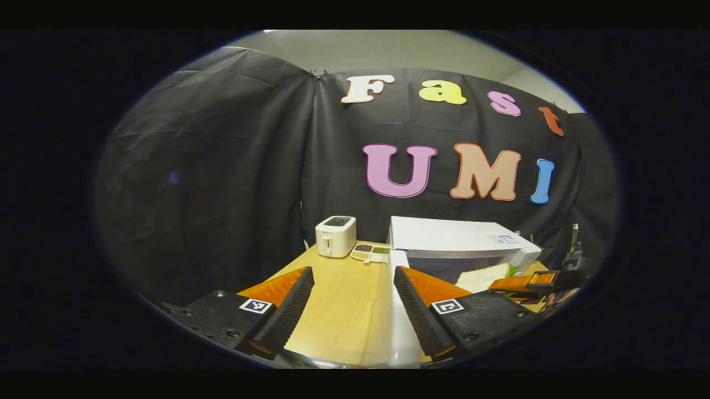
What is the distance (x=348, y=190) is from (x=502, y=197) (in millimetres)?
739

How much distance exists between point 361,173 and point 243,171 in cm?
51.5

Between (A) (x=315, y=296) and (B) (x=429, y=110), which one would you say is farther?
(B) (x=429, y=110)

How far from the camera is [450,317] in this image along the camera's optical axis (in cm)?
5.6

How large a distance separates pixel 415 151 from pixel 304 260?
683mm

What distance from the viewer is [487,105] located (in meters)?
0.55

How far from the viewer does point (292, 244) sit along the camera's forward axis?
892mm

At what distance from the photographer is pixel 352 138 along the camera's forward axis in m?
0.78

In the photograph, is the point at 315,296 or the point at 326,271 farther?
the point at 326,271

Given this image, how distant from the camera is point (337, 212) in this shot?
851mm

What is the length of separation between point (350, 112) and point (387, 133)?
0.23 metres

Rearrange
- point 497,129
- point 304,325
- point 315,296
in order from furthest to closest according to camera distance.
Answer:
point 497,129 > point 315,296 > point 304,325

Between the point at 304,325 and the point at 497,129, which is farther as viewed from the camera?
the point at 497,129

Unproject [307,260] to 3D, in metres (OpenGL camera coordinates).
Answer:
(-0.191, -0.266, -0.652)

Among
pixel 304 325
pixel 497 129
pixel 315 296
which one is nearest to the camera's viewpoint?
pixel 304 325

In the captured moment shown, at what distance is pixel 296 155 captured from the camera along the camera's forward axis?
2.606 ft

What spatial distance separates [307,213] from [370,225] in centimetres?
32.4

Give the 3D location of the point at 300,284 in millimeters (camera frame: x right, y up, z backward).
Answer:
(-39, -67, -108)

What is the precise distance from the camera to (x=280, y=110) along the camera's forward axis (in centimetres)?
66.3

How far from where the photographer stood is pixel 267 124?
2.064 ft

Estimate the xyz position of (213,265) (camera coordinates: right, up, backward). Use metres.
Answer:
(-0.567, -0.290, -0.495)

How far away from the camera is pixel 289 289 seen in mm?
99

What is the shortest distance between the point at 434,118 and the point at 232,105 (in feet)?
2.73
